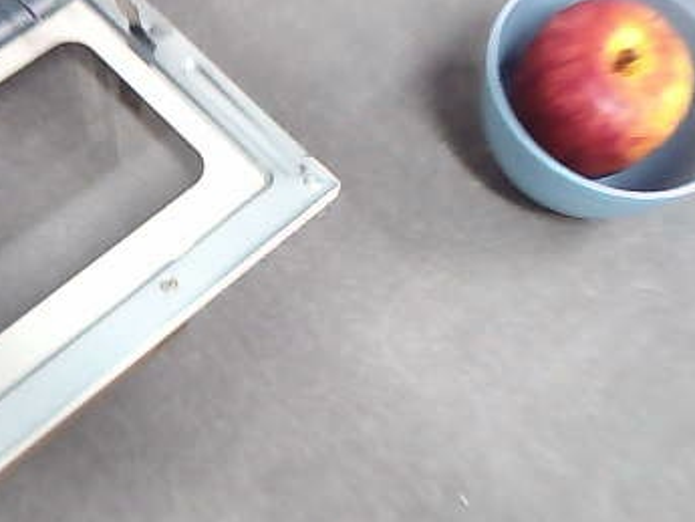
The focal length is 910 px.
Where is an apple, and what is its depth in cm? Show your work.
Pixel: (601, 89)
Edge pixels: (545, 24), (663, 142)
Apparent size = √((663 - 545)² + (142 - 24)²) = 167 px
Physical size ≈ 7.3 cm
Depth = focal length · physical size / apparent size = 910 · 7.3 / 167 = 39.8 cm
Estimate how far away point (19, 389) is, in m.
0.335
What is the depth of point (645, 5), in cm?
42.5
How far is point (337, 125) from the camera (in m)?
0.443
